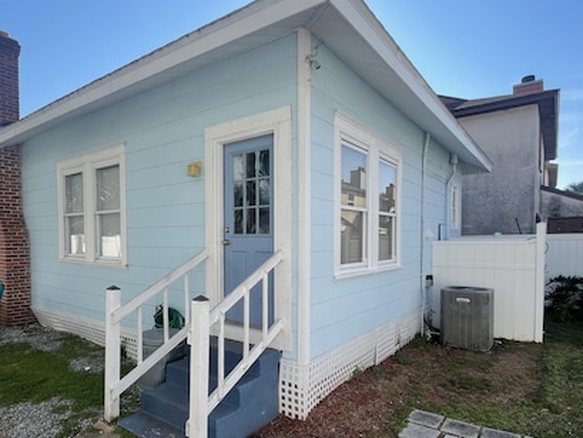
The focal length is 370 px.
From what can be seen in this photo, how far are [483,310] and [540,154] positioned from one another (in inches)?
458

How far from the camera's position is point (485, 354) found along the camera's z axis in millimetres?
5369

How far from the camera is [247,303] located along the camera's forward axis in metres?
2.99

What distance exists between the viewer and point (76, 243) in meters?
5.98

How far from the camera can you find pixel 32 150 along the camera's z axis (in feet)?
21.9

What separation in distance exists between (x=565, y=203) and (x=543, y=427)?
44.7ft

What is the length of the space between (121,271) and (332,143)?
3.43 m

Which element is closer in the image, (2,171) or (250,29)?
(250,29)

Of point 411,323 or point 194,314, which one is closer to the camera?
point 194,314

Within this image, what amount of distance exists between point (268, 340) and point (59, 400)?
2.29 meters

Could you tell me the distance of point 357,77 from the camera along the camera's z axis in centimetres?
433

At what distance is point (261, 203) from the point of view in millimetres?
3782

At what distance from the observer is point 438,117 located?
221 inches

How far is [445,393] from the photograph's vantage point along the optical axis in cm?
400

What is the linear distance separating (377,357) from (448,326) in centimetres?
169

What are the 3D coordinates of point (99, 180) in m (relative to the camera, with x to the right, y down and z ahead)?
(-2.93, -0.57, 5.57)

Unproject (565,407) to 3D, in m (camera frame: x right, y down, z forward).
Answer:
(2.68, 1.86, 3.67)

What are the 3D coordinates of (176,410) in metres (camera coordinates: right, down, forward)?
(-0.97, 1.61, 2.95)

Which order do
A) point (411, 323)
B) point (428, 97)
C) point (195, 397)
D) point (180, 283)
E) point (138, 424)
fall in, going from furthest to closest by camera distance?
1. point (411, 323)
2. point (428, 97)
3. point (180, 283)
4. point (138, 424)
5. point (195, 397)

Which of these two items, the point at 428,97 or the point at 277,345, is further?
the point at 428,97

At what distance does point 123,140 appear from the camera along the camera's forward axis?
5.05 meters

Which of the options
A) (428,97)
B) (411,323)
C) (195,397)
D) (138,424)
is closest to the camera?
(195,397)

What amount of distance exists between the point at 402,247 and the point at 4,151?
7255 millimetres
